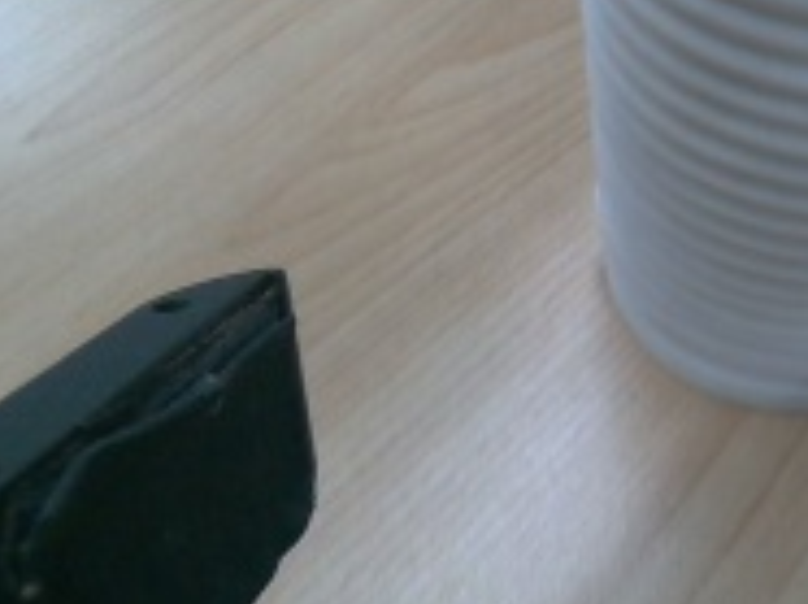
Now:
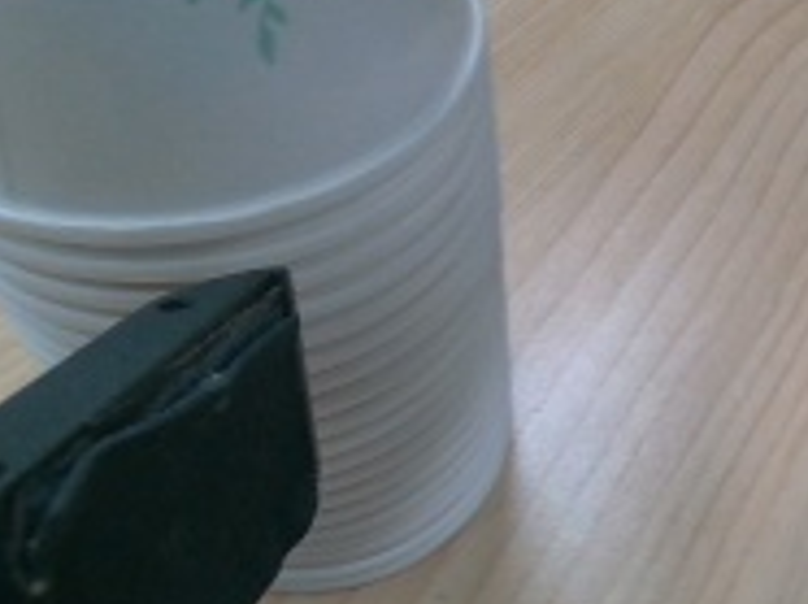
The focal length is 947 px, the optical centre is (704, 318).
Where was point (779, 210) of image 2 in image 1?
out of view
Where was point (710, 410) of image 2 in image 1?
out of view
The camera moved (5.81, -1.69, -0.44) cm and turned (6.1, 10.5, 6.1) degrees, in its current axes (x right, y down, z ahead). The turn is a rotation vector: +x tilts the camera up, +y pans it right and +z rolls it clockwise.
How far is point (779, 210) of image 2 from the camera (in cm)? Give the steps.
In image 1: out of view, so can't triangulate
Depth by eye ≈ 25.2 cm
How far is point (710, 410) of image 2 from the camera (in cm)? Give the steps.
In image 1: out of view, so can't triangulate
Depth by eye ≈ 21.1 cm
